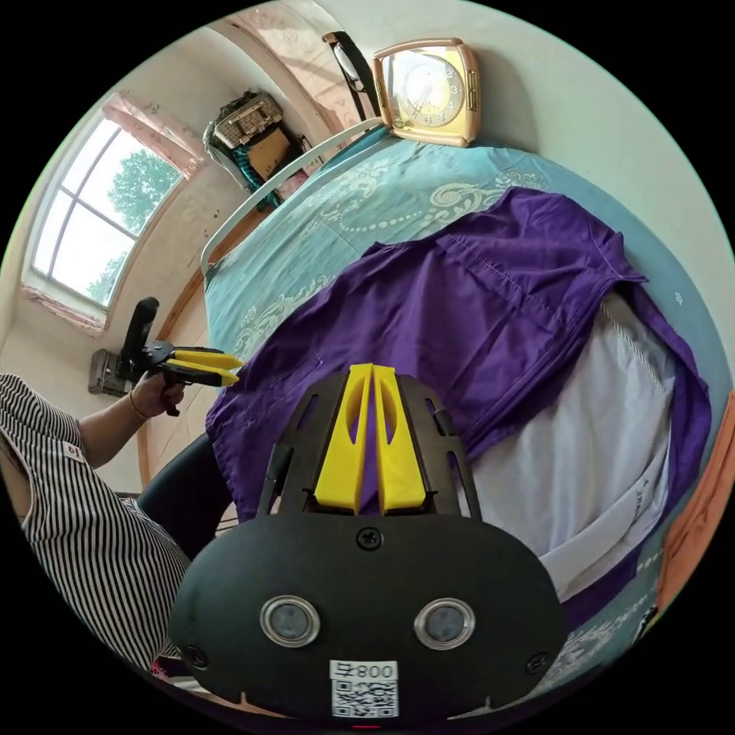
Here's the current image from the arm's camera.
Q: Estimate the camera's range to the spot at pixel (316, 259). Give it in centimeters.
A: 43.9 cm
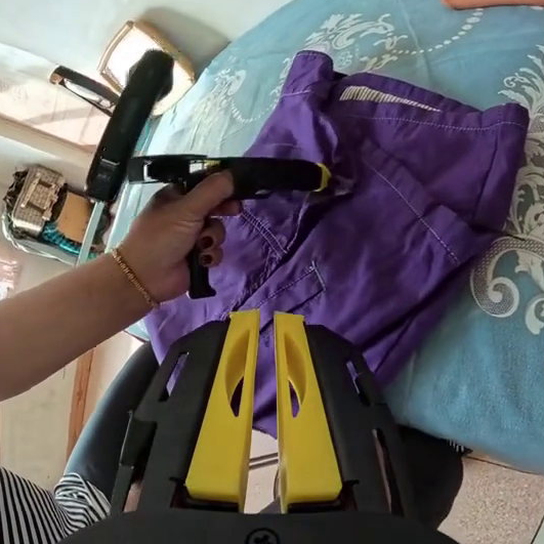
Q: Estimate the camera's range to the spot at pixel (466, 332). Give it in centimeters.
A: 17.1 cm
